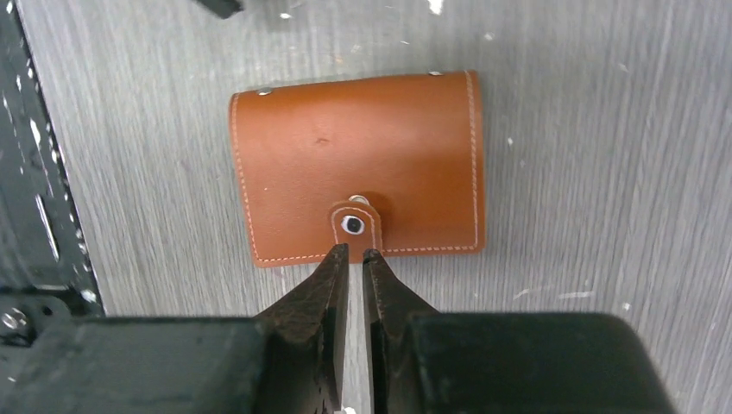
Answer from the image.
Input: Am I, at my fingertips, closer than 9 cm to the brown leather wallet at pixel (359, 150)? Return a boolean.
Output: True
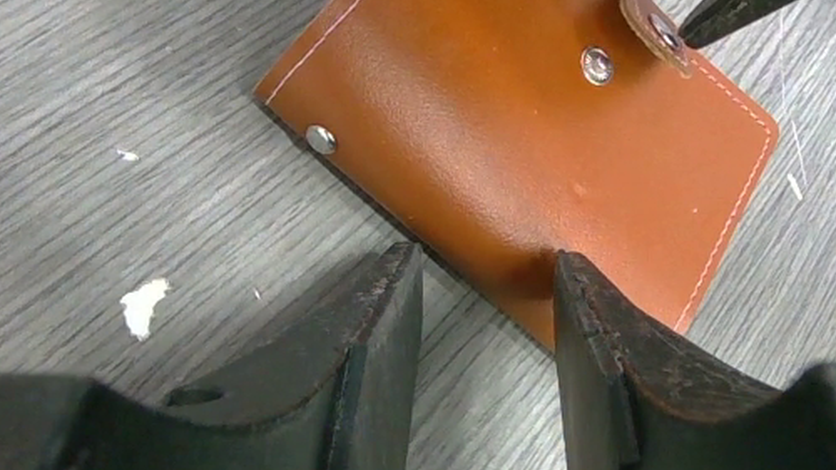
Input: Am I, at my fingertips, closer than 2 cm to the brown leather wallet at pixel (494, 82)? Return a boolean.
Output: False
